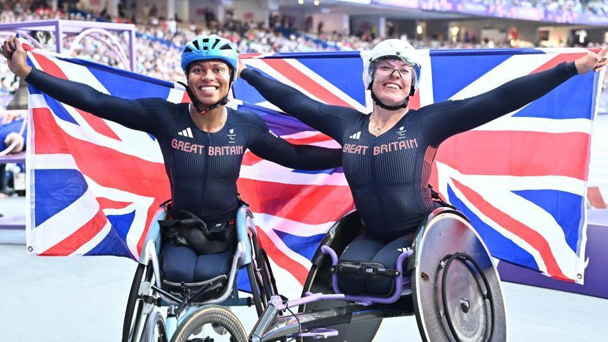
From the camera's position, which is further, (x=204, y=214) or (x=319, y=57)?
(x=319, y=57)

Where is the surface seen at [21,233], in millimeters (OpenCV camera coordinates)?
(-3045, 676, 16516)

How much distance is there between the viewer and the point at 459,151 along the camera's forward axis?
29.0 feet

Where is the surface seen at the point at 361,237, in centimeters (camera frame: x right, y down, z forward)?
(26, 30, 696)

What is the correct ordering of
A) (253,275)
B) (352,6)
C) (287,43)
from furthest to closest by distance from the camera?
(352,6)
(287,43)
(253,275)

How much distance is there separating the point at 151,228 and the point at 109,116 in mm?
652

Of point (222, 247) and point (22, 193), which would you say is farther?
point (22, 193)

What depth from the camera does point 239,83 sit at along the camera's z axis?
9906mm

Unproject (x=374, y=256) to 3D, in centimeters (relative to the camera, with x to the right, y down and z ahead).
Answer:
(30, 37, 657)

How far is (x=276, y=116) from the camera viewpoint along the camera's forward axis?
8.63 m

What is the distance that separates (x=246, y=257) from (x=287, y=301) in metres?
0.29

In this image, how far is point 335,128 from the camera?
7.22 m

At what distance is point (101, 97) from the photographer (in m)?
6.97

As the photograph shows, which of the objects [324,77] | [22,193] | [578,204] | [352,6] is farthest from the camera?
[352,6]

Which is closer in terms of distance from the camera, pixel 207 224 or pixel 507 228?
pixel 207 224

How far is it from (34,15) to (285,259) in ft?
135

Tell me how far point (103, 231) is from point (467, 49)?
2384 mm

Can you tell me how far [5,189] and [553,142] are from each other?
50.4 feet

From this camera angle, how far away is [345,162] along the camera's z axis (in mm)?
6898

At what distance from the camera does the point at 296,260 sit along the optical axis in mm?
8969

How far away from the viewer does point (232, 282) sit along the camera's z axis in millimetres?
6410

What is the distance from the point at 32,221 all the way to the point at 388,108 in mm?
2844

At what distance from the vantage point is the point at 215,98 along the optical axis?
6.78 m
